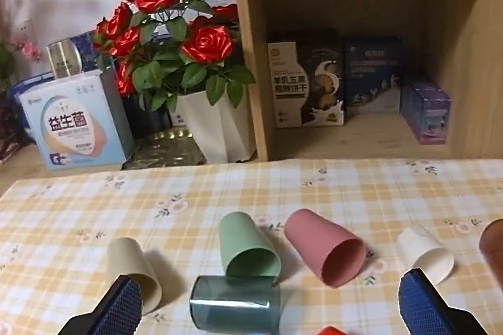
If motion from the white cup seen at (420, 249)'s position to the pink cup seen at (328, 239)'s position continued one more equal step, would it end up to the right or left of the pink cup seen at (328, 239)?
Left.

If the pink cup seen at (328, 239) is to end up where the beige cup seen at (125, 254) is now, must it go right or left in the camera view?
Left.

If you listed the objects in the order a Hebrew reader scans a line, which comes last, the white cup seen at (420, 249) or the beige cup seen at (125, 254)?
The beige cup.

